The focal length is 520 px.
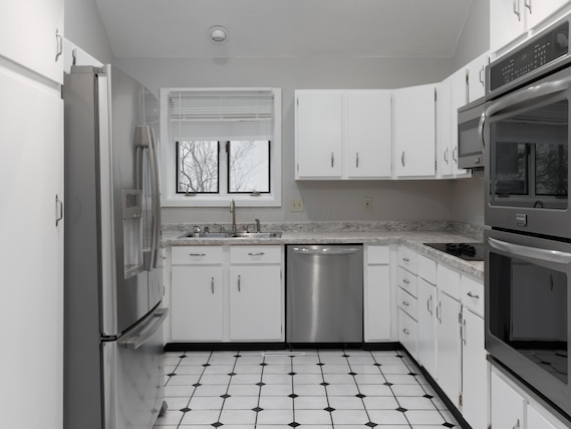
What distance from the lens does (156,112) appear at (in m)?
2.67

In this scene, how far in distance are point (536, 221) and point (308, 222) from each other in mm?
3159

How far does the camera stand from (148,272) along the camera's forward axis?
243 centimetres

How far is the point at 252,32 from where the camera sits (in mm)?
4324

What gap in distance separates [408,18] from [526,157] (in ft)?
9.83

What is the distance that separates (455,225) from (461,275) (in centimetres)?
207

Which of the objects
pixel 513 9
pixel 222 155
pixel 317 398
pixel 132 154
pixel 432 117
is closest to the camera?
pixel 513 9

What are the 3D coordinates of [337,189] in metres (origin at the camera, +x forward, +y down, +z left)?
(4.60, -0.22, -0.47)

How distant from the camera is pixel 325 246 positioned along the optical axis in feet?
13.1

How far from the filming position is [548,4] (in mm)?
1534

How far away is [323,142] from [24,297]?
115 inches

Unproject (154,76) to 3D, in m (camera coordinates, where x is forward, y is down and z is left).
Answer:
(4.58, -1.21, 1.16)

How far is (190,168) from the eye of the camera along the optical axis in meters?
4.76

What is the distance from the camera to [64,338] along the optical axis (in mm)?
2061

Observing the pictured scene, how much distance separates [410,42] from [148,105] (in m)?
2.77

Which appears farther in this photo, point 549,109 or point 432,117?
point 432,117

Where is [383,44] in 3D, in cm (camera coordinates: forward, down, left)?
(444, -146, -85)

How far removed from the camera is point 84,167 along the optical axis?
79.8 inches

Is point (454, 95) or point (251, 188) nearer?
point (454, 95)

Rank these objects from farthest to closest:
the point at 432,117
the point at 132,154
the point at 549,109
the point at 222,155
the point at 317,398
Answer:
the point at 222,155 → the point at 432,117 → the point at 317,398 → the point at 132,154 → the point at 549,109

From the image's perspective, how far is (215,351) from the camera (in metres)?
4.09

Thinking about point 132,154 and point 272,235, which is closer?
point 132,154

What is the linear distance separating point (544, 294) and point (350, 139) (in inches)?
113
